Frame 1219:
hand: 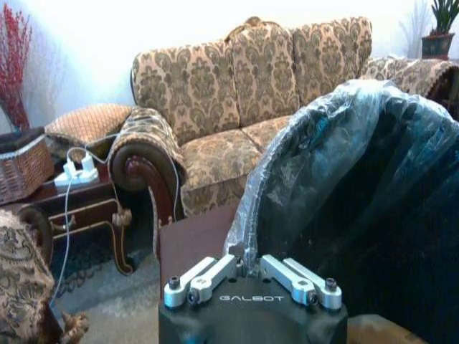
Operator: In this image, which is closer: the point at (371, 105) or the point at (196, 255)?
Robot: the point at (371, 105)
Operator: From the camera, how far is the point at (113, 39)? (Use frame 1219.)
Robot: 182 cm
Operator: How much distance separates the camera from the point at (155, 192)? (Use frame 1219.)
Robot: 129 cm
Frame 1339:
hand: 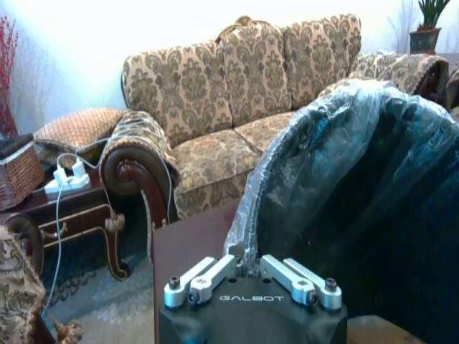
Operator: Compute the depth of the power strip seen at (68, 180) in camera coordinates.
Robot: 126 cm
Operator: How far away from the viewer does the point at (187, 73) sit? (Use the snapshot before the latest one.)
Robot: 175 cm
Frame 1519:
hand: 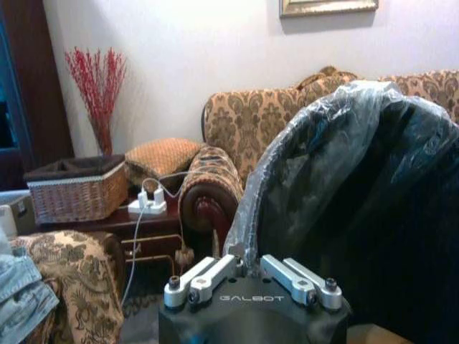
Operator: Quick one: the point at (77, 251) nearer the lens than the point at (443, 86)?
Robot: yes
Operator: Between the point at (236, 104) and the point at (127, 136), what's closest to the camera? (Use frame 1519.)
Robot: the point at (236, 104)
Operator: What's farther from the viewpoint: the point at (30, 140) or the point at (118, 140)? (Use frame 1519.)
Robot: the point at (118, 140)
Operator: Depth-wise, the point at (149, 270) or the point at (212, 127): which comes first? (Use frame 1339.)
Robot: the point at (149, 270)
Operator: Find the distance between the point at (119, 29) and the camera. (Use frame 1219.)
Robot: 182 cm
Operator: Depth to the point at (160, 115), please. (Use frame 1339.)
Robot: 173 cm
